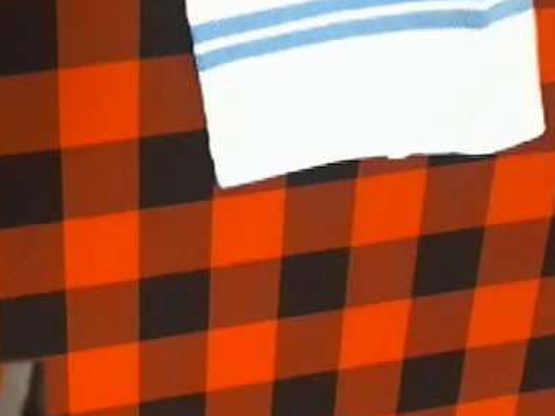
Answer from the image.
How far off is the point at (x=3, y=243) from whoever took this picture? I'd estimate 522 mm.
Is it the point at (x=93, y=96) or the point at (x=340, y=377) that's closer to the camera? the point at (x=93, y=96)
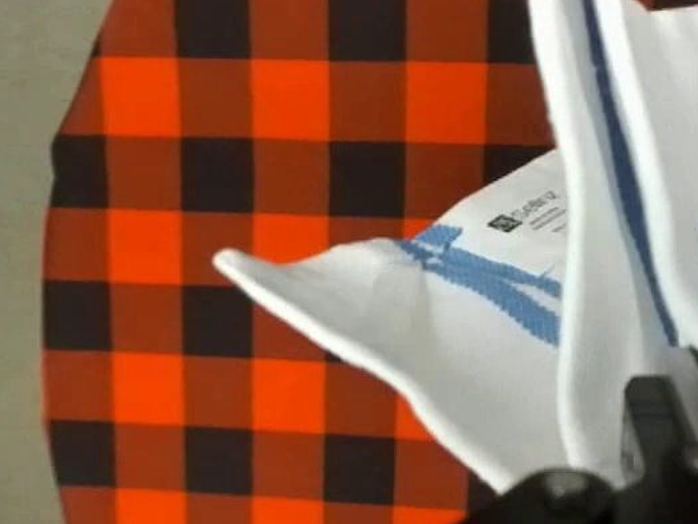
How far off is the point at (x=15, y=233) from whoever took this picture? I'd estimate 1442 mm.
Is it the point at (x=641, y=142) or the point at (x=145, y=417) that's closer to the camera? the point at (x=641, y=142)
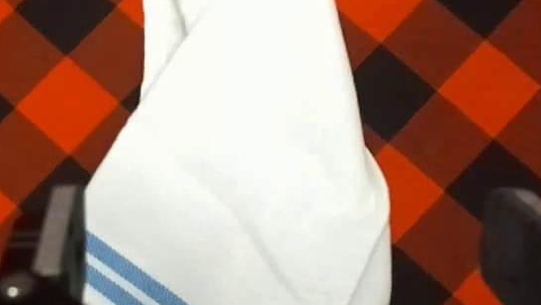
How far off is the towel at (x=242, y=101) from whoever took this picture? I'd estimate 392 mm.
